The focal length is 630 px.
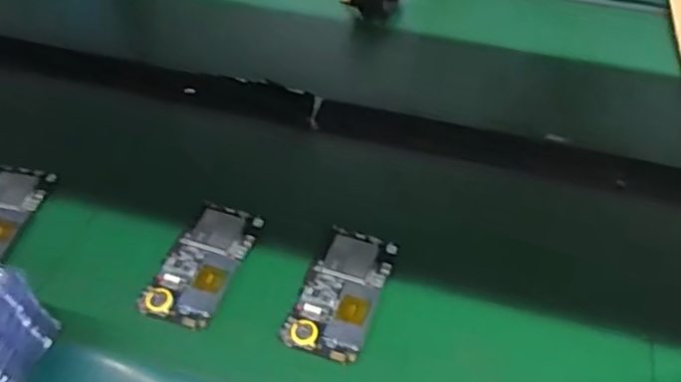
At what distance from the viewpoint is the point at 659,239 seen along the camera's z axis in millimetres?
592

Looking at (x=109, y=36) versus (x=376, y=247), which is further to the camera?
(x=109, y=36)

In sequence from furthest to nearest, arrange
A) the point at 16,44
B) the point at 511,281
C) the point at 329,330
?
the point at 16,44 → the point at 511,281 → the point at 329,330

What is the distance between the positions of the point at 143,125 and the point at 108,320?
2.155ft

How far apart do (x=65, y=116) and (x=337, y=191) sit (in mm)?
579

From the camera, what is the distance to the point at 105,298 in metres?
0.536

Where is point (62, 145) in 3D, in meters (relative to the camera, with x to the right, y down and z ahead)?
(-0.453, -0.074, 1.032)

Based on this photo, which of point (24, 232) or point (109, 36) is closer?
point (24, 232)

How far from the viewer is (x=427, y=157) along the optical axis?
2.219 feet

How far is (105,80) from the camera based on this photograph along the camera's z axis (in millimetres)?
1044

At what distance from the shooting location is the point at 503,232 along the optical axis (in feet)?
2.136

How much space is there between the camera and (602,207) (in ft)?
2.056

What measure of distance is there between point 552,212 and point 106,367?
1.442 ft

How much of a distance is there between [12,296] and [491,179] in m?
0.454

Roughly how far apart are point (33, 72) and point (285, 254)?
0.634 m

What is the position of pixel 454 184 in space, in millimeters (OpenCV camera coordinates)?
(120, -7, 665)

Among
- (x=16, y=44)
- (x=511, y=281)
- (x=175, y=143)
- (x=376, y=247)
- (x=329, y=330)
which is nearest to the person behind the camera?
(x=329, y=330)

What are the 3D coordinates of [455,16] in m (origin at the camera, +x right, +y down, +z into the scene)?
(0.152, -0.231, 0.840)

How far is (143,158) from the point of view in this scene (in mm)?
1132

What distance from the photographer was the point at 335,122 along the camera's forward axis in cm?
68.9

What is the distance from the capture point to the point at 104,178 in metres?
1.097

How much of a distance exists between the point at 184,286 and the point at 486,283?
0.299 m

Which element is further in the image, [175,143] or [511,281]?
[175,143]
